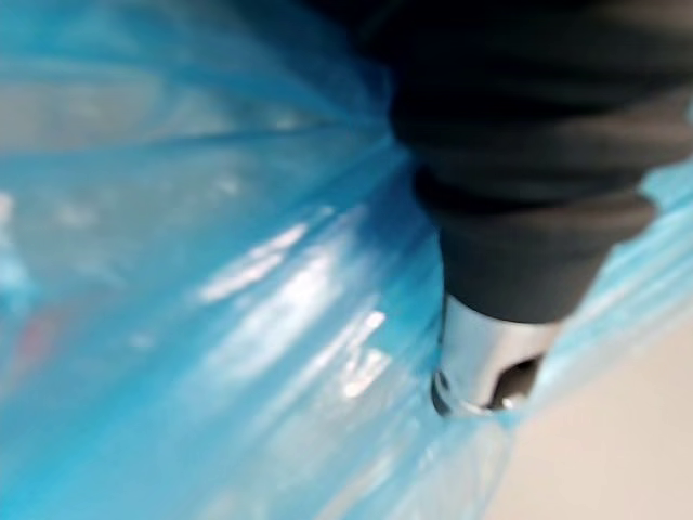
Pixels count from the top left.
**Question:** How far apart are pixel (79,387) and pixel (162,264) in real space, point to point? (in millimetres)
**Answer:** 71

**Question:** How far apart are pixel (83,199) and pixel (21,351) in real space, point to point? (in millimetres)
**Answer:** 74

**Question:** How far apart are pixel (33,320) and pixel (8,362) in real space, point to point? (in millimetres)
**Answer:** 23

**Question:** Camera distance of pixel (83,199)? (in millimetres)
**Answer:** 141

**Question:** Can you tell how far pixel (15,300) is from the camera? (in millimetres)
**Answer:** 140

